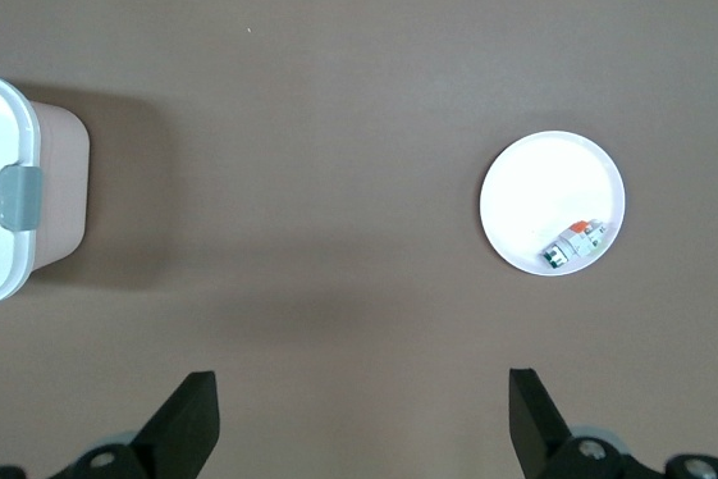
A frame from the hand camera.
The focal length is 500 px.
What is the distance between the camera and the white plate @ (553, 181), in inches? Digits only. 25.1
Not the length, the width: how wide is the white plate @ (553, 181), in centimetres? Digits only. 18.5
